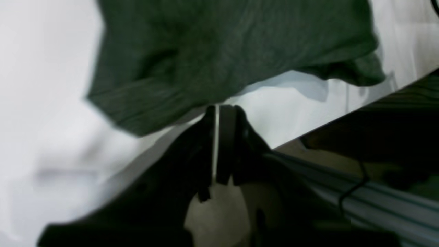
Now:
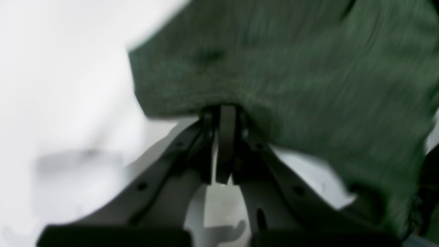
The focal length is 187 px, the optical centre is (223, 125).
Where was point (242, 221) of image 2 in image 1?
hidden
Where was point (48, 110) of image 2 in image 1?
out of view
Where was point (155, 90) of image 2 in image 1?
moved
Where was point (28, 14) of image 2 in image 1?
out of view
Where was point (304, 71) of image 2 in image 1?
out of view
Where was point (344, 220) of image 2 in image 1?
on the gripper
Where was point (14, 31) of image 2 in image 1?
out of view
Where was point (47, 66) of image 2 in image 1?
out of view
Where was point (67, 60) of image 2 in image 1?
out of view
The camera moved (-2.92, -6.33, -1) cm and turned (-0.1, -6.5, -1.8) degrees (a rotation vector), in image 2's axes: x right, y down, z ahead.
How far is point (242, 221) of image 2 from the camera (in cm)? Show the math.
In image 1: hidden, so can't triangulate
Depth by eye: about 15.5 cm
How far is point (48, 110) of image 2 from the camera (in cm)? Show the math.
In image 1: out of view, so can't triangulate
Depth by eye: about 9.6 cm
